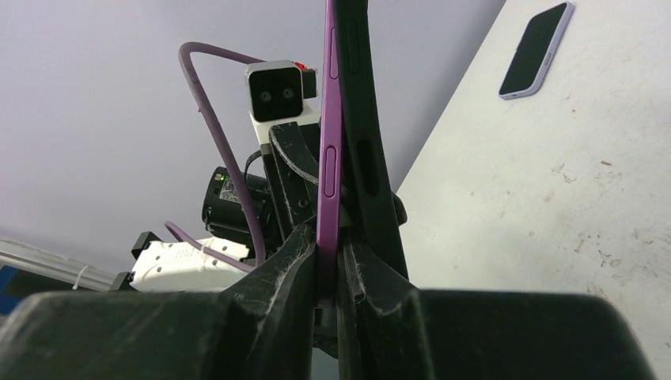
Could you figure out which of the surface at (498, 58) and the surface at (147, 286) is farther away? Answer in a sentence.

Of the surface at (498, 58) and the surface at (147, 286), the one sitting further away is the surface at (498, 58).

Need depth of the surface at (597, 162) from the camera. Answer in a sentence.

The distance between the lens and the surface at (597, 162) is 38.0 cm.

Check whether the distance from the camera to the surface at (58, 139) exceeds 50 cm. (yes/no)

Yes

